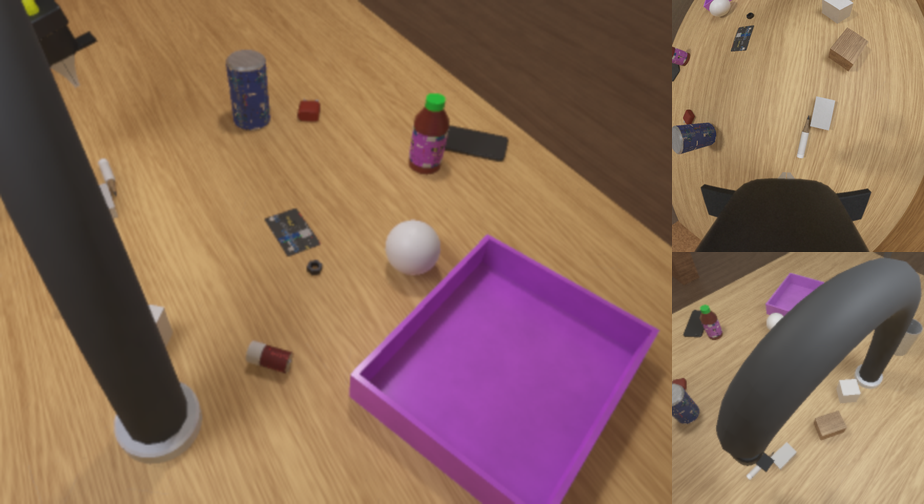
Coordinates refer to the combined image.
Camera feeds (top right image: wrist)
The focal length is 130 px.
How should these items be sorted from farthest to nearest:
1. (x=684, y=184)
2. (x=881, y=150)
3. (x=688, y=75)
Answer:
(x=684, y=184)
(x=688, y=75)
(x=881, y=150)

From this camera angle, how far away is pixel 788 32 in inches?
10.13

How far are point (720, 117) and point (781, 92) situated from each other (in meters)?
0.18

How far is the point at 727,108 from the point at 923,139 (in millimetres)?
537

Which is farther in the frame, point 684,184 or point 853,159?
point 684,184

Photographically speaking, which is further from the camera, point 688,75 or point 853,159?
point 688,75

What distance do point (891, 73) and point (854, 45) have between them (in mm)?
122

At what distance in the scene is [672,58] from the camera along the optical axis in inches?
9.10

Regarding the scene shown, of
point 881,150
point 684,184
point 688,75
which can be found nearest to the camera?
point 881,150

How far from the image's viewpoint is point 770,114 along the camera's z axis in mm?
280

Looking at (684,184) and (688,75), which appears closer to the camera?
(688,75)

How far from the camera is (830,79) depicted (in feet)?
0.84

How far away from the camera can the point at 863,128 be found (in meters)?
0.26

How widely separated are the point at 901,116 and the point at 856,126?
12.8 centimetres

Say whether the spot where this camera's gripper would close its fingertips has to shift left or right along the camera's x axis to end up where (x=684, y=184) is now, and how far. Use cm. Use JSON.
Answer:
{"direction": "left", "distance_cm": 46.5}

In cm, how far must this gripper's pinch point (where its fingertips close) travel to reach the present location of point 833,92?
20.6

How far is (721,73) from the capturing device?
0.944 feet

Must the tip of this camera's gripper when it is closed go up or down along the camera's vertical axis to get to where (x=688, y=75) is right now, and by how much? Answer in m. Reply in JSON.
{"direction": "up", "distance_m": 0.225}

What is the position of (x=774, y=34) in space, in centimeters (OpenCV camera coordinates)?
(-5.2, -23.0, 26.2)

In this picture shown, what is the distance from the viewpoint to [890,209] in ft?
0.85

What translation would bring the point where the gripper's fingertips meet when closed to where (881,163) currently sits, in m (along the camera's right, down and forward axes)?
(0.214, 0.042, 0.144)

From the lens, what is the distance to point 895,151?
0.25 meters

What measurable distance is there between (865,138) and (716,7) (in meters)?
0.55

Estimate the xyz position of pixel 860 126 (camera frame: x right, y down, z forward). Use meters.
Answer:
(0.135, 0.001, 0.258)

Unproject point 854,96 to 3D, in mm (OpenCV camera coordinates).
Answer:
(122, -62, 254)

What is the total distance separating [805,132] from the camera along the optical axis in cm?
25.9

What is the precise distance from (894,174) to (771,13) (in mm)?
543
